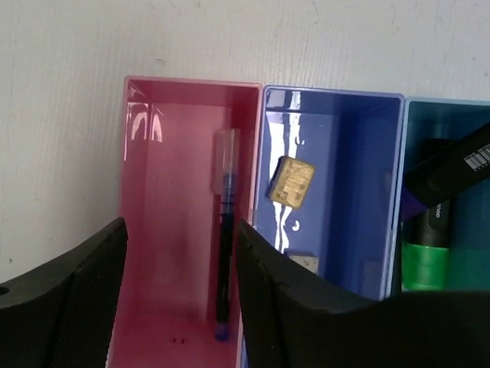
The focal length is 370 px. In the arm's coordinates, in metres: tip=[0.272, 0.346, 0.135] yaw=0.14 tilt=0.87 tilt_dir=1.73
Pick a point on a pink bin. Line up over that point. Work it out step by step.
Pink bin: at (164, 344)
Where the gripper would land: (190, 206)
Error right in the image ≈ -0.015 m
Error up in the image ≈ -0.087 m
Image right, in the arm's axes = (cos(yaw), sin(yaw)) = (cos(0.14), sin(0.14)) = (0.990, 0.140)
Image up, in the arm's axes = (-sin(yaw), cos(yaw)) = (-0.140, 0.990)
Move = error right * image right + error up * image up = -0.015 * (0.990, 0.140) + (-0.087) * (-0.140, 0.990) = (-0.003, -0.088) m
Goal = tip + move = (0.272, 0.346) + (-0.003, -0.088) = (0.269, 0.258) m
Length of the move = sqrt((-0.003)^2 + (-0.088)^2) = 0.088 m
Lined up to begin with (within 0.02 m)? 0.088 >= 0.02, so no
